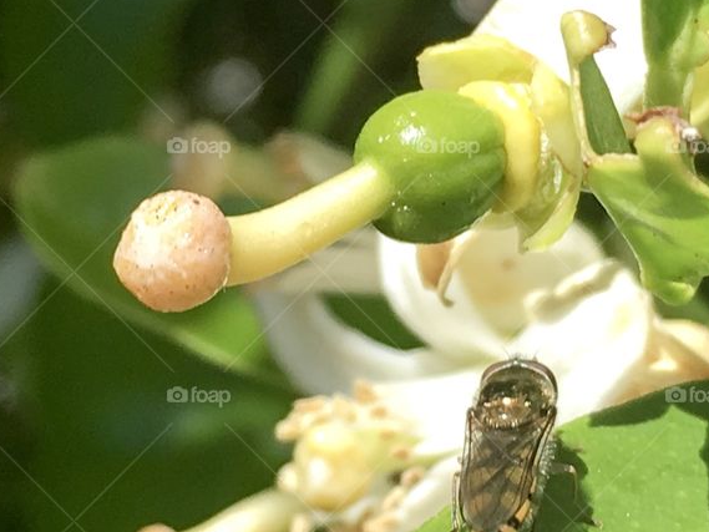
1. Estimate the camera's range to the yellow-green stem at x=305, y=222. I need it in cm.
approximately 6.7 centimetres
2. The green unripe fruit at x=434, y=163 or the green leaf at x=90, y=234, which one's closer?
the green unripe fruit
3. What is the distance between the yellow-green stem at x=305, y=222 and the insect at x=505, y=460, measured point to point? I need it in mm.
approximately 19 millimetres
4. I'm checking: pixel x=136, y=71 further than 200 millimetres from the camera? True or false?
false
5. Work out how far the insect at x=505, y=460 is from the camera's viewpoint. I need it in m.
approximately 0.082 metres
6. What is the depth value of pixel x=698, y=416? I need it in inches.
approximately 3.1 inches
